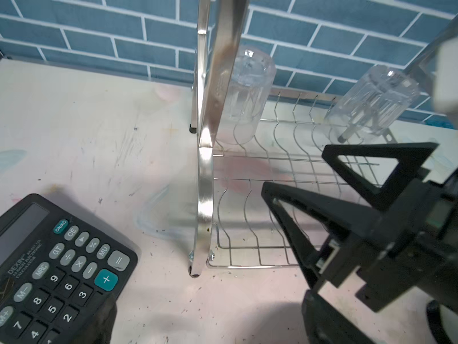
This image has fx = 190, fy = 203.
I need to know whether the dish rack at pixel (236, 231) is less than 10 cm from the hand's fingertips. no
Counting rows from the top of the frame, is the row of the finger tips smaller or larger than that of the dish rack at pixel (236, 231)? The row number is larger for the finger tips.
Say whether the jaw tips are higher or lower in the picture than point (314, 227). In the picture, the jaw tips appear lower than point (314, 227).
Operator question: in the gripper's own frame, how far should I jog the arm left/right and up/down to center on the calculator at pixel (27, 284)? Go 18.5 cm to the left and 8.4 cm down.
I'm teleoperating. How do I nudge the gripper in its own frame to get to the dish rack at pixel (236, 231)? In the end effector's own frame, reaching the dish rack at pixel (236, 231) takes a move of 4.5 cm to the right, 9.2 cm down and 16.4 cm forward.
